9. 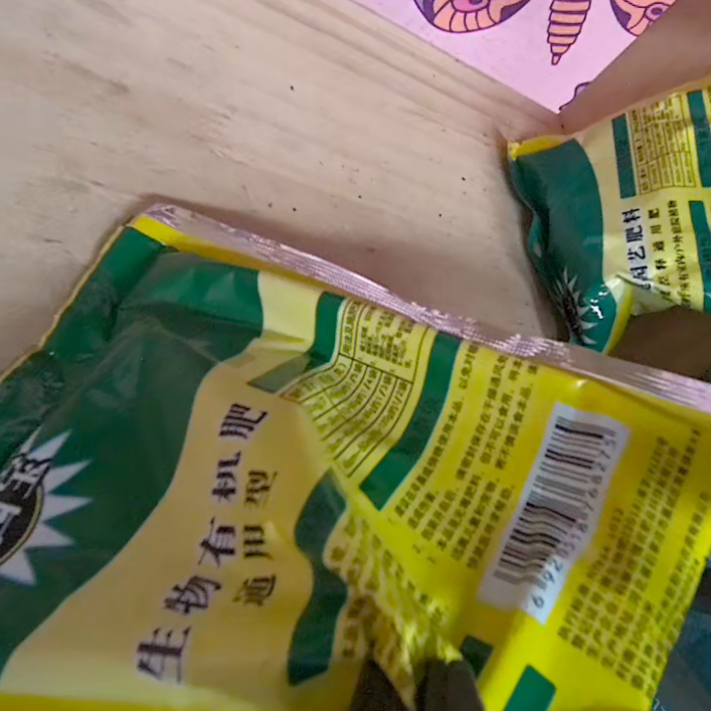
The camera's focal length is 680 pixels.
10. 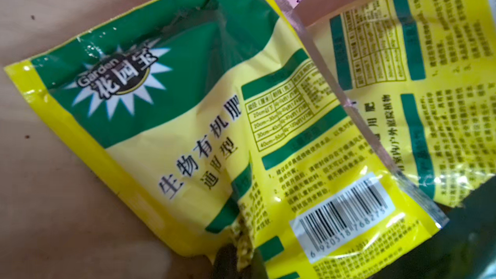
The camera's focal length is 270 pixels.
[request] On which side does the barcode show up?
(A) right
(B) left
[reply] A
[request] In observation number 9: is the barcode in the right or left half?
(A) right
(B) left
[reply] A
